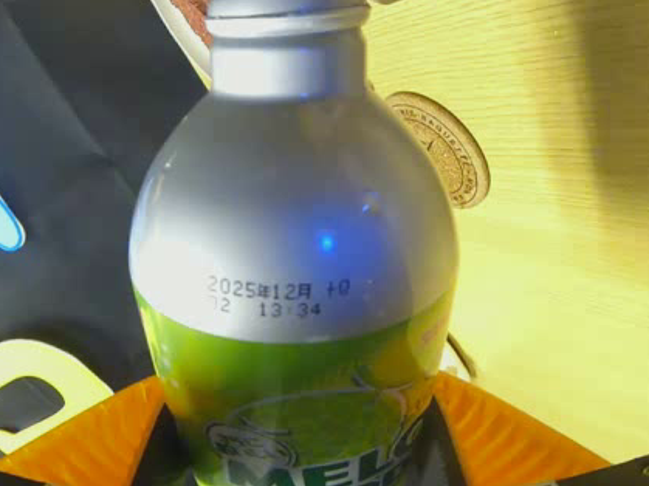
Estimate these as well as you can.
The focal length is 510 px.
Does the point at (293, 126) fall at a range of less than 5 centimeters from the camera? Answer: no
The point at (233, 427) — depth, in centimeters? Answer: 9.8 centimeters
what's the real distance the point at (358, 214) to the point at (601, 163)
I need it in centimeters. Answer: 22.7 centimeters
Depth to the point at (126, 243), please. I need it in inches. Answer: 28.3 inches
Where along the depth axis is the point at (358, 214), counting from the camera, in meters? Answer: 0.080 meters
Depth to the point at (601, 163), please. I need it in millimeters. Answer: 247 millimeters
